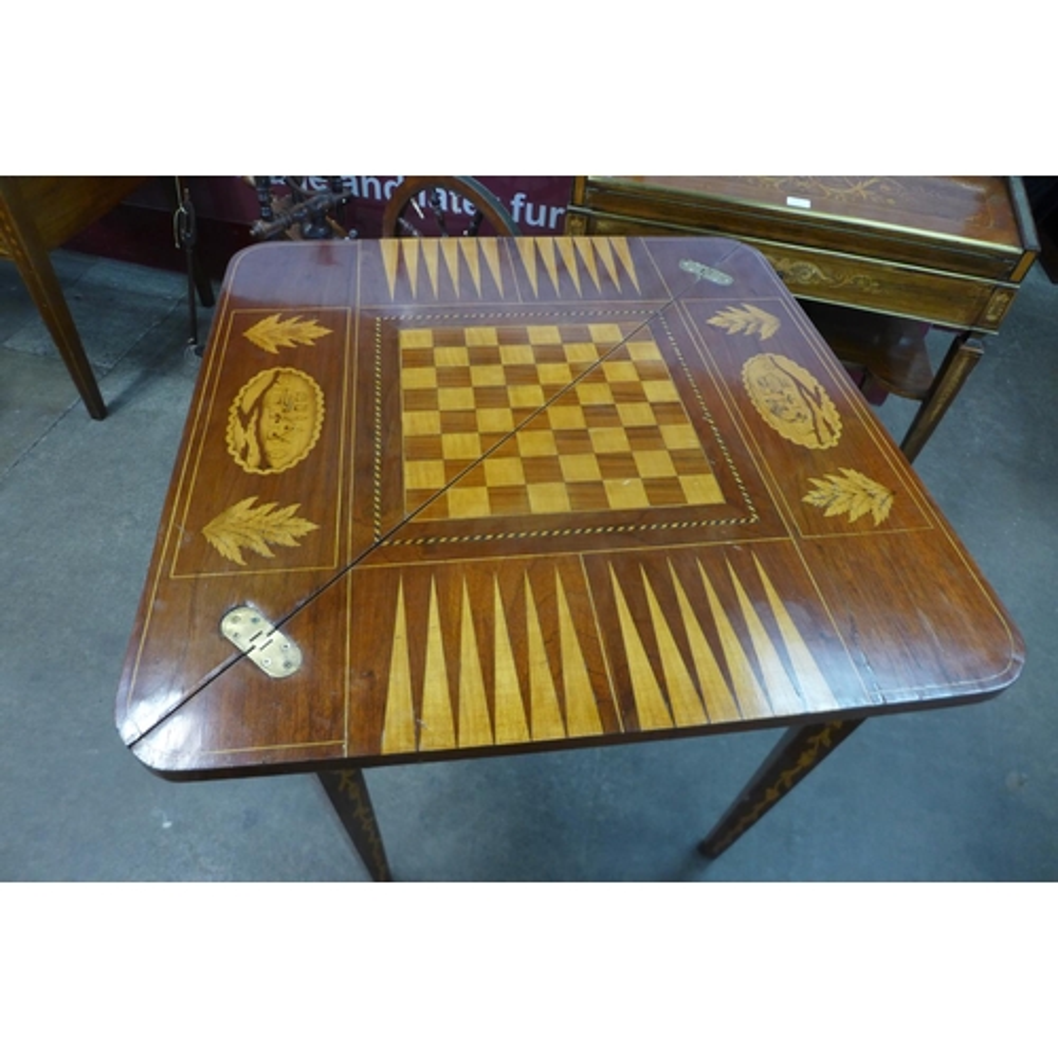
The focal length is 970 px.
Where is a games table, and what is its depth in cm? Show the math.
Pixel: (536, 523)
Endpoints: (161, 517), (955, 536)
Size in the image = sqrt((955 - 161)^2 + (536 - 517)^2) = 794 px
Physical size: about 75.1 cm
Depth = focal length * physical size / size in the image = 970 * 75.1 / 794 = 91.7 cm
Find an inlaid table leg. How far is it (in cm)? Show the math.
Pixel: (777, 779)
Endpoints: (701, 851), (860, 720)
Size in the image = sqrt((860 - 701)^2 + (851 - 720)^2) = 206 px
Physical size: about 22.2 cm
Depth = focal length * physical size / size in the image = 970 * 22.2 / 206 = 104.5 cm
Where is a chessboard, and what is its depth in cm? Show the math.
Pixel: (544, 422)
Endpoints: (405, 409), (697, 439)
Size in the image = sqrt((697 - 405)^2 + (439 - 409)^2) = 294 px
Physical size: about 30.7 cm
Depth = focal length * physical size / size in the image = 970 * 30.7 / 294 = 101.3 cm
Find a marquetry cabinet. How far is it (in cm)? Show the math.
Pixel: (855, 257)
Endpoints: (576, 180), (1012, 299)
Size in the image = sqrt((1012 - 576)^2 + (299 - 180)^2) = 452 px
Physical size: about 64.7 cm
Depth = focal length * physical size / size in the image = 970 * 64.7 / 452 = 138.8 cm
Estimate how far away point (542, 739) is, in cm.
78.0
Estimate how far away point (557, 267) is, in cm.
121.4
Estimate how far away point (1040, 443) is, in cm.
187.6
